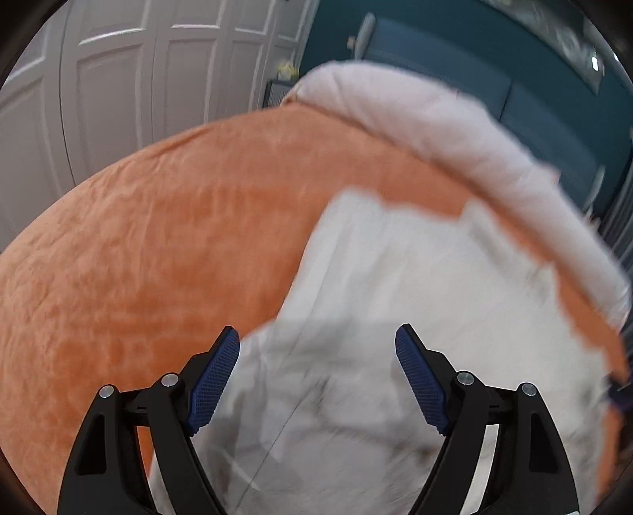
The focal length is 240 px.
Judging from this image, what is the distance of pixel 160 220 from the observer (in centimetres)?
20.0

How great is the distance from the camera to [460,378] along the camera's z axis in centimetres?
6.7

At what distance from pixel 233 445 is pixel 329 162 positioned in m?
0.39

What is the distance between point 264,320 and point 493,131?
75.1 cm

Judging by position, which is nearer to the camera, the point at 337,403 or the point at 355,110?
the point at 337,403

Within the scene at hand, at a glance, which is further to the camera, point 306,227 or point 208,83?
point 208,83

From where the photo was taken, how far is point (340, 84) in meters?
0.58

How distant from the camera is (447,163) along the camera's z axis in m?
0.56

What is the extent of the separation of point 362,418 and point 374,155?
49.4 cm

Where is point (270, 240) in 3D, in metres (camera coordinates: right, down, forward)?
(-0.043, -0.025, 0.224)

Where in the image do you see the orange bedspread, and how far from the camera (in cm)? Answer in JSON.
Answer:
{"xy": [150, 246], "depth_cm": 17.8}

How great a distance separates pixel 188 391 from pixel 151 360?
88 mm

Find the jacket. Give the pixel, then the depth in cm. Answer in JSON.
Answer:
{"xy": [415, 301], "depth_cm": 17.7}

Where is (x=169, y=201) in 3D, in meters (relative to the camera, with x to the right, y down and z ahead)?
(-0.157, -0.070, 0.221)

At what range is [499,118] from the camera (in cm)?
93.2

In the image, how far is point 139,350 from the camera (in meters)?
0.12

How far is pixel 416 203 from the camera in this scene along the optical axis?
368 millimetres

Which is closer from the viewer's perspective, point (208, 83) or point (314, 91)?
point (314, 91)

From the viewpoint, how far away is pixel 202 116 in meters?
0.97
